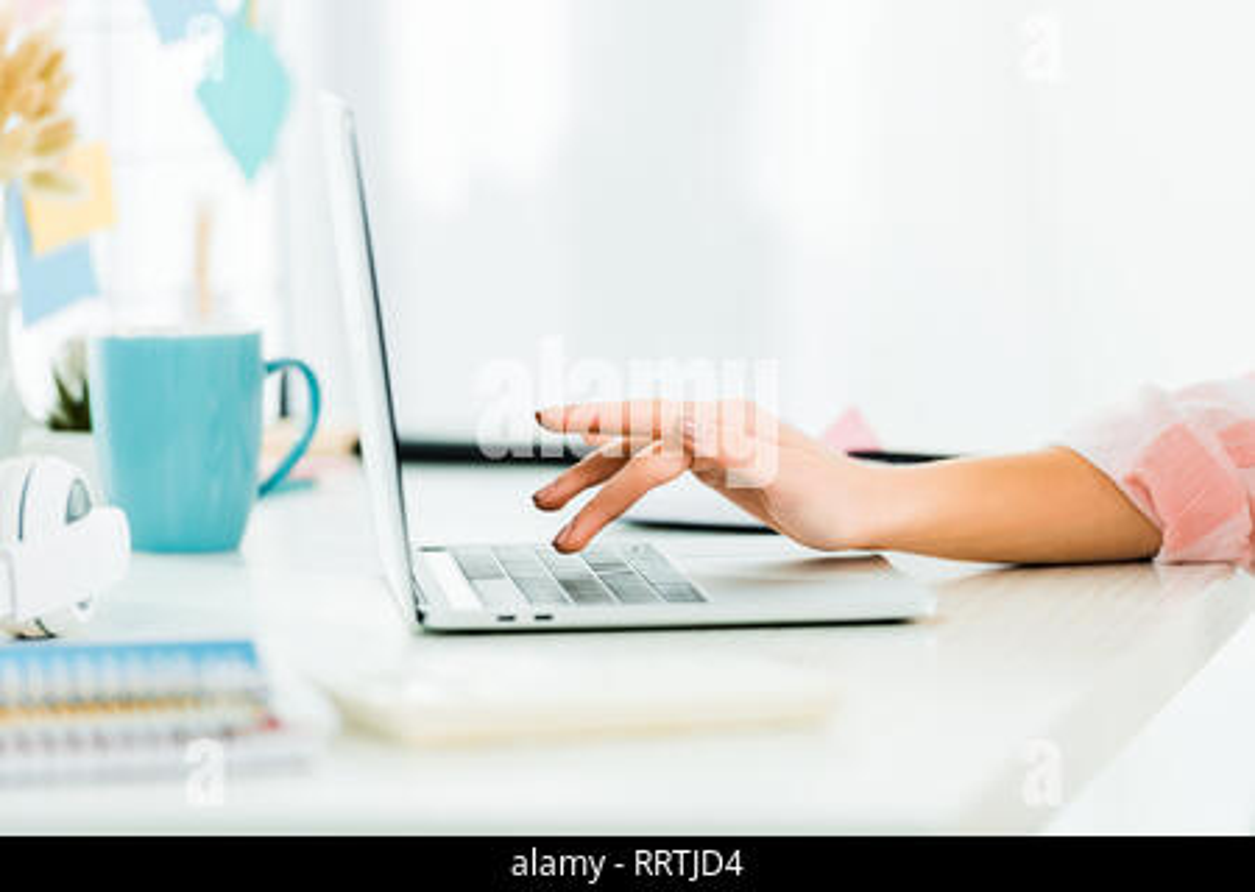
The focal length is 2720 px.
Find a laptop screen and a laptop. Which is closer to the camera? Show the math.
Laptop screen: at (369, 352), depth ≈ 105.4 cm
Laptop: at (539, 564), depth ≈ 119.4 cm
Compare the depths: 105.4 < 119.4
Closer: laptop screen
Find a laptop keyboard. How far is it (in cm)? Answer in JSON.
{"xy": [573, 578], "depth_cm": 116.5}
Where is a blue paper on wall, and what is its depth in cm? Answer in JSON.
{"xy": [246, 96], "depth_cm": 180.5}
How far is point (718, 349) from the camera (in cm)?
180.4
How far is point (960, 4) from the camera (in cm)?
173.6
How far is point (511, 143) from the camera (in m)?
1.843
